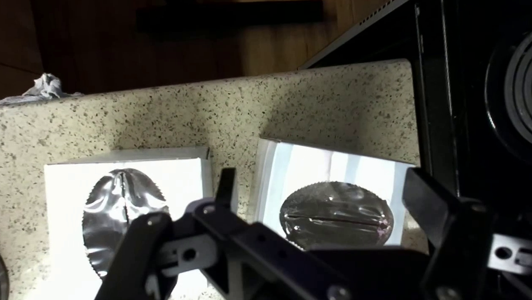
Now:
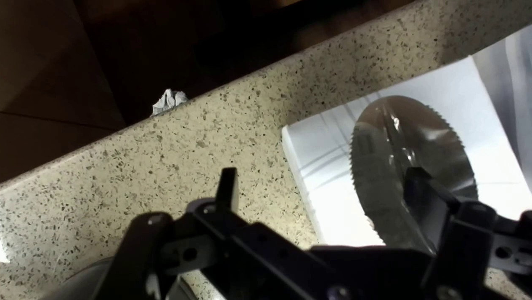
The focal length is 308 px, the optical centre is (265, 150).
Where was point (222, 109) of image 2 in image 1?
[70, 118]
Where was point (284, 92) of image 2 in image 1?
[129, 119]
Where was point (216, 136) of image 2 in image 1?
[58, 139]
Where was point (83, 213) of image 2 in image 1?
out of view
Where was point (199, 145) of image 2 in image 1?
[40, 143]
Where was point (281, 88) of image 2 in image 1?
[127, 114]
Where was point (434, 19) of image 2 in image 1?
[267, 96]
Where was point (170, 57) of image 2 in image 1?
[111, 13]
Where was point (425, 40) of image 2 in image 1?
[256, 110]
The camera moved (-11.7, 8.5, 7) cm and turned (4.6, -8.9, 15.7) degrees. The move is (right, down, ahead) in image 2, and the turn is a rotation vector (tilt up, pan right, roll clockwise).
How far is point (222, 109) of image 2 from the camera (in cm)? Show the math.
Same point in image 1: (70, 118)
Lens distortion: small
With the camera's turn undone = (70, 118) rotated by (-4.6, 8.9, -15.7) degrees = (133, 188)
Disparity in x = 133 − 222 = -89 px
Pixels from centre = 133 − 265 = -132 px
Depth = (focal length × move right − pixels from centre × move ahead) ÷ disparity = (308 × (-11.7) − (-132) × 7) ÷ (-89) = (-3603.6 − (-924)) ÷ (-89) = -2679.6 ÷ (-89) = 30.1 cm
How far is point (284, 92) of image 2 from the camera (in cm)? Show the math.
Same point in image 1: (129, 119)
Lens distortion: small
With the camera's turn undone = (129, 119) rotated by (-4.6, 8.9, -15.7) degrees = (183, 174)
Disparity in x = 183 − 284 = -101 px
Pixels from centre = 183 − 265 = -82 px
Depth = (focal length × move right − pixels from centre × move ahead) ÷ disparity = (308 × (-11.7) − (-82) × 7) ÷ (-101) = (-3603.6 − (-574)) ÷ (-101) = -3029.6 ÷ (-101) = 30.0 cm
